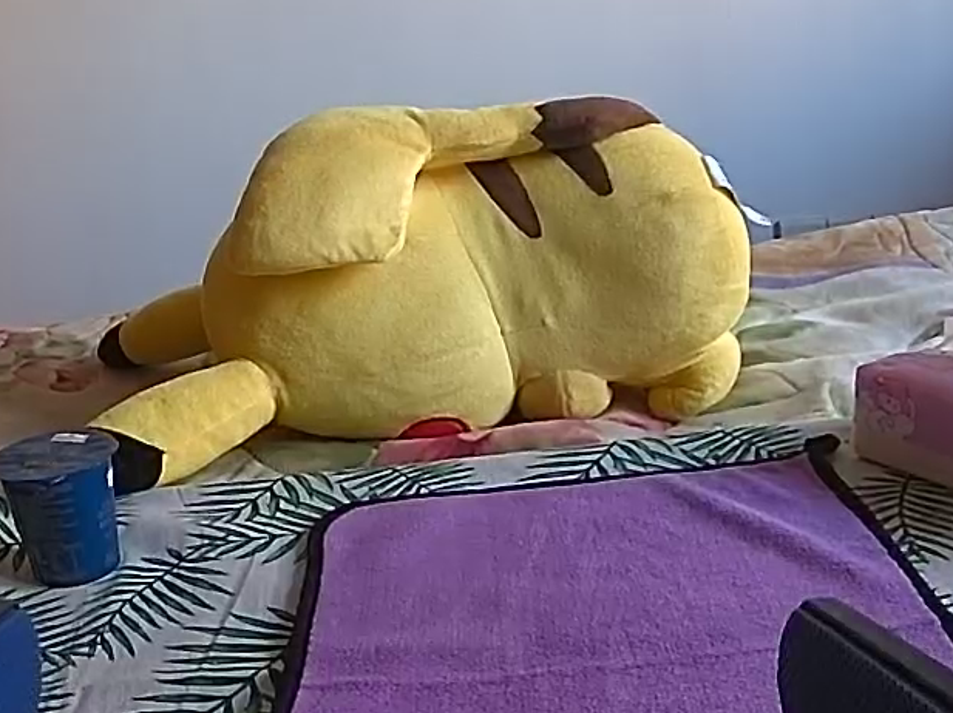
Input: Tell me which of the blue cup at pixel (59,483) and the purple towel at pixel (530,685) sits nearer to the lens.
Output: The purple towel.
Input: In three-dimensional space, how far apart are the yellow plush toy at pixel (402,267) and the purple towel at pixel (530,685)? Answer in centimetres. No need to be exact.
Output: About 37 cm.
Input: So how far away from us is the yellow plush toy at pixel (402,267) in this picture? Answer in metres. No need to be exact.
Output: About 0.76 m.
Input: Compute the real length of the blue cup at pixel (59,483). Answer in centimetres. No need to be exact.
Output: About 8 cm.
